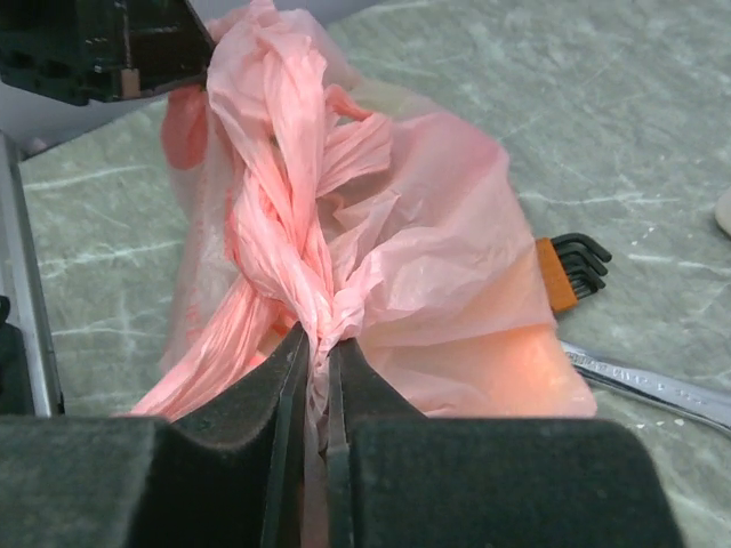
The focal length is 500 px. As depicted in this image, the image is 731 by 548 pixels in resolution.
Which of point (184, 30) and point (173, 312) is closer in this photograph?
point (184, 30)

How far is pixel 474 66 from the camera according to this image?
40.4 centimetres

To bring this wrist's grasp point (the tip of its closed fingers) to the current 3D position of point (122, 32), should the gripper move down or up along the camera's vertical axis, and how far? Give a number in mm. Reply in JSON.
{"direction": "up", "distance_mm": 101}

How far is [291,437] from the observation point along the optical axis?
0.084 meters

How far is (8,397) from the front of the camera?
0.302m

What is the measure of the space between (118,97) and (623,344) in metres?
0.289

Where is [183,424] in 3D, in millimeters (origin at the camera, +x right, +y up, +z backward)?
(-28, -23, -75)

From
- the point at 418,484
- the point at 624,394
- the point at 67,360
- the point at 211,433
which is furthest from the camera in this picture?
the point at 67,360

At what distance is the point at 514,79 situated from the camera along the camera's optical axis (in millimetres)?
394

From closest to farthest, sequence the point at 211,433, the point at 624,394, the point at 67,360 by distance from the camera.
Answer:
1. the point at 211,433
2. the point at 624,394
3. the point at 67,360

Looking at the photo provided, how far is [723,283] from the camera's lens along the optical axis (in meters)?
0.308

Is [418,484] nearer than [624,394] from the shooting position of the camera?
Yes

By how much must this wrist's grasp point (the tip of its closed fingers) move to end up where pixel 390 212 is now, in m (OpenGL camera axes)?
(0.022, 0.042, -0.044)

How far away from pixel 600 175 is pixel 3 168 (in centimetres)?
47.2

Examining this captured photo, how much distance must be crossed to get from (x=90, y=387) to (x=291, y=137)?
0.245 meters

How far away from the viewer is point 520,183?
13.84 inches

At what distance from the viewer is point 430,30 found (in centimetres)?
42.8

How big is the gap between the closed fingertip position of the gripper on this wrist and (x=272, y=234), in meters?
0.035

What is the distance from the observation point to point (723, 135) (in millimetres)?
355

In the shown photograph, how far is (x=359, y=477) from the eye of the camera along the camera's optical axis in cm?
3.2

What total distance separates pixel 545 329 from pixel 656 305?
5.48 inches

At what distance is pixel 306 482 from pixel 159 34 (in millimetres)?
188

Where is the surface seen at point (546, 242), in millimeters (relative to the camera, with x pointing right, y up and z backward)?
(113, 20, -316)

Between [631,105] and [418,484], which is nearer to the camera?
[418,484]

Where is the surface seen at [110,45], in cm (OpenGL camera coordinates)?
(-8.5, 7.6, -15.8)

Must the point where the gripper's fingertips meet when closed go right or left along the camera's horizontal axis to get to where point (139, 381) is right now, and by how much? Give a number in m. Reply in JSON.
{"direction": "left", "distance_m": 0.132}

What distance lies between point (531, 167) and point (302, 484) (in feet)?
1.023
